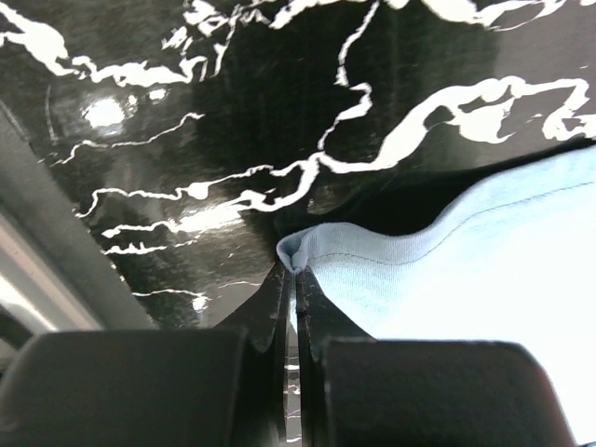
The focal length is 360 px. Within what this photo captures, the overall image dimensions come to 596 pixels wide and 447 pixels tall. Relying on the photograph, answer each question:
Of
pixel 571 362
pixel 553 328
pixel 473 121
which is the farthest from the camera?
pixel 571 362

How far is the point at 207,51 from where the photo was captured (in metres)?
0.097

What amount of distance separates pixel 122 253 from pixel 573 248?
0.190 metres

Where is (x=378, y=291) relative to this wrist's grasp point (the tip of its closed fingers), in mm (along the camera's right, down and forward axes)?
(38, 10, 15)

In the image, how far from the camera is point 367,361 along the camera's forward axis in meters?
0.032

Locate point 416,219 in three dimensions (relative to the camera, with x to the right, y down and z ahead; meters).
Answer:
(0.047, -0.003, 0.144)

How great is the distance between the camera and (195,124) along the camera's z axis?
10.9 centimetres

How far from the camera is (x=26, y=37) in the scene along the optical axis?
9.0cm

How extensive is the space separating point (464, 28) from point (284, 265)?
0.316 ft

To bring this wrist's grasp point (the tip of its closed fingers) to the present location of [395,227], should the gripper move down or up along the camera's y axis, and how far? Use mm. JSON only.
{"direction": "up", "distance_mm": 19}

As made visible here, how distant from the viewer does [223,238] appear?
0.140 m

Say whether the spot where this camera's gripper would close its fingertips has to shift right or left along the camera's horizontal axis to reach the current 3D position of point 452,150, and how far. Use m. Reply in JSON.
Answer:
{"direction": "right", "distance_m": 0.055}

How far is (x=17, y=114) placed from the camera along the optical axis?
0.102 meters

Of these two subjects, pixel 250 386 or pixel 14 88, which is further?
pixel 14 88

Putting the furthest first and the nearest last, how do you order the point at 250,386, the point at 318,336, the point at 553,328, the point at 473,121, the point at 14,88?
the point at 553,328 > the point at 473,121 > the point at 14,88 > the point at 318,336 > the point at 250,386

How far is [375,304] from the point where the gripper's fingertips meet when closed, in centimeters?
4.5

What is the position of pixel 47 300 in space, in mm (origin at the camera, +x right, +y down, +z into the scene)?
(-111, 32, 158)

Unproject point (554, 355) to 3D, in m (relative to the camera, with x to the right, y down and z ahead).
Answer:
(0.155, 0.078, 0.218)

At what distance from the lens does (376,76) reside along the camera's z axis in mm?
106

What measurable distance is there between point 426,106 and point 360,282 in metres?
0.078

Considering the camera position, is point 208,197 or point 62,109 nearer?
point 62,109

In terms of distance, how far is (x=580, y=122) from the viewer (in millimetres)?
124

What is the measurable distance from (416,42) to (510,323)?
0.522 feet

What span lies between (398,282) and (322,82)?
0.094m

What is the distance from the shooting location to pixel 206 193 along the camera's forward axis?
4.94 inches

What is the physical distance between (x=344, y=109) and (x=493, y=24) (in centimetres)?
4.6

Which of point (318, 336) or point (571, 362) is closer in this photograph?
point (318, 336)
